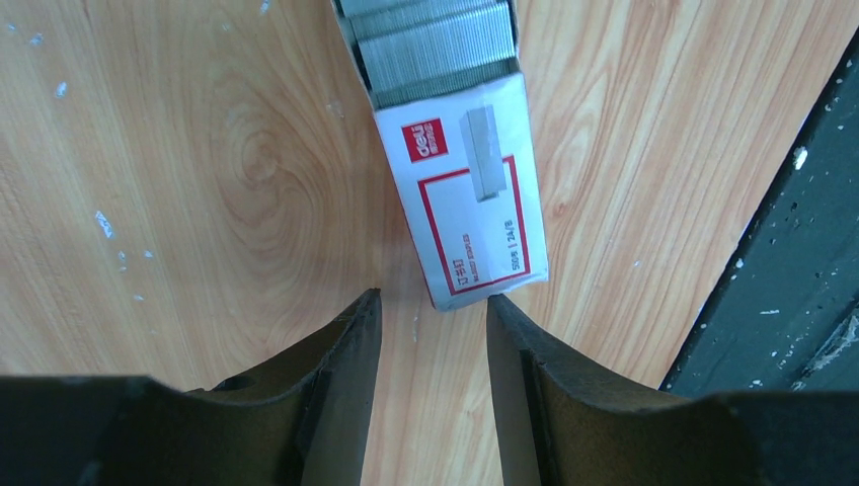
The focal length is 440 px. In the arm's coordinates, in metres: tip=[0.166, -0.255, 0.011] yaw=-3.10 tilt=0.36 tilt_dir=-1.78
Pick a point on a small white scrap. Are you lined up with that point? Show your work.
Small white scrap: pixel (800, 154)
Where the gripper would land: (433, 298)
Gap right in the picture ≈ 0.121 m
Gap up in the picture ≈ 0.047 m
Picture right, in the arm's axes = (cos(yaw), sin(yaw)) = (cos(-3.10), sin(-3.10)) = (-0.999, -0.042)
Picture up, in the arm's axes = (-sin(yaw), cos(yaw)) = (0.042, -0.999)
Move = gap right × picture right + gap up × picture up = 0.121 × (-0.999, -0.042) + 0.047 × (0.042, -0.999) = (-0.119, -0.052) m
New position = tip + move = (0.166, -0.255) + (-0.119, -0.052) = (0.047, -0.307) m
Distance to move = √((-0.119)² + (-0.052)²) = 0.130 m
Lined up (within 0.02 m)? 0.130 ≥ 0.02, so no
